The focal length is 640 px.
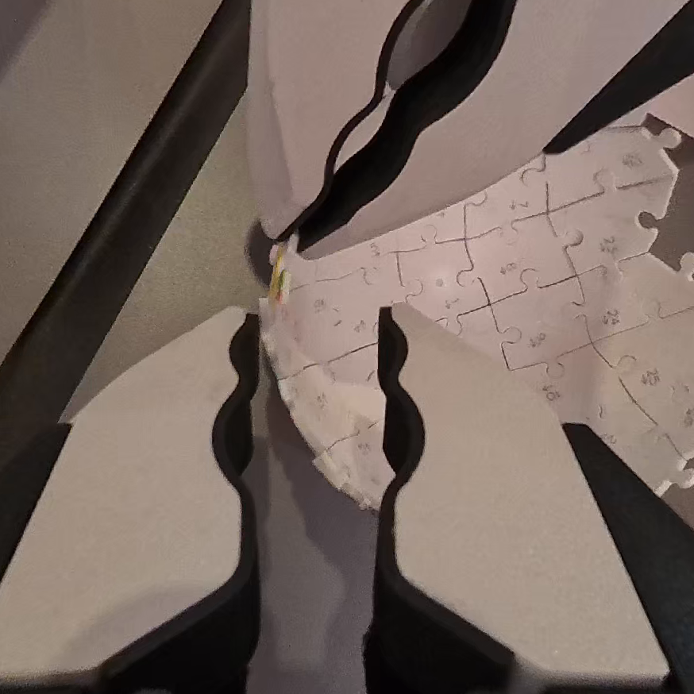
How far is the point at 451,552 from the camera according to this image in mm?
74

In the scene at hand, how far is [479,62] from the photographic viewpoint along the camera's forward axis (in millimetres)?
115

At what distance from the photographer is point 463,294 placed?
21.1 cm

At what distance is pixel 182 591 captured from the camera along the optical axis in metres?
0.068

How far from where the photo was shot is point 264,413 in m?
0.215

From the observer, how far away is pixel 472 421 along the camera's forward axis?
94mm

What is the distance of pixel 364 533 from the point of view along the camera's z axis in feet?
0.704
